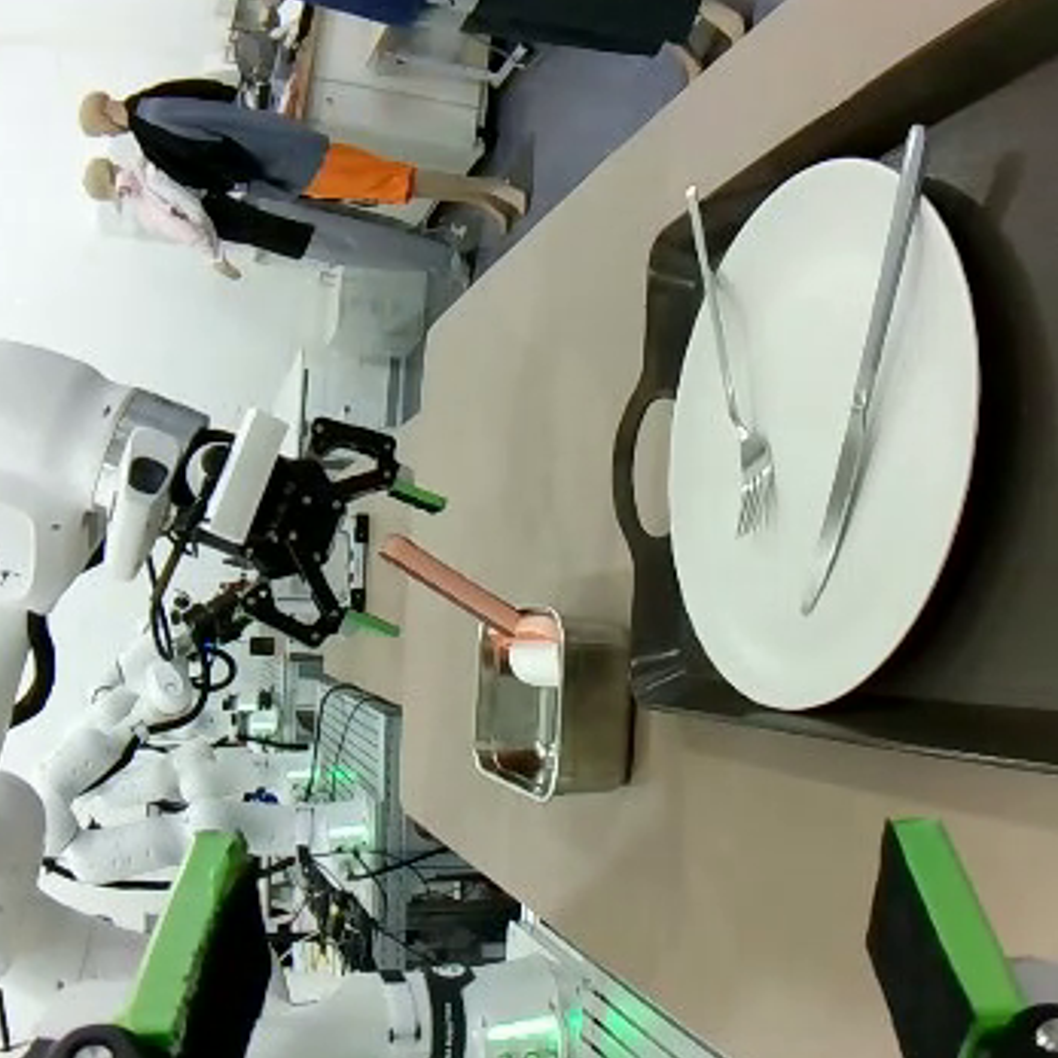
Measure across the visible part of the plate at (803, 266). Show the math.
Actual span ≈ 25.6 cm
Edges: (784, 709), (862, 162)
Span in the image = √((862 − 784)² + (709 − 162)²) = 553 px
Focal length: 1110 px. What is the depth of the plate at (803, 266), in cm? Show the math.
Distance = focal length × actual span / span in the image = 1110 × 25.6 / 553 = 51.4 cm
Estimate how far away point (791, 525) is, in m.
0.53
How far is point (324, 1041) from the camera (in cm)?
104.7
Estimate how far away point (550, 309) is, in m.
0.93
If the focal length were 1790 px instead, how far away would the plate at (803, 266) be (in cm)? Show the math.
Distance = focal length × actual span / span in the image = 1790 × 25.6 / 553 = 82.9 cm
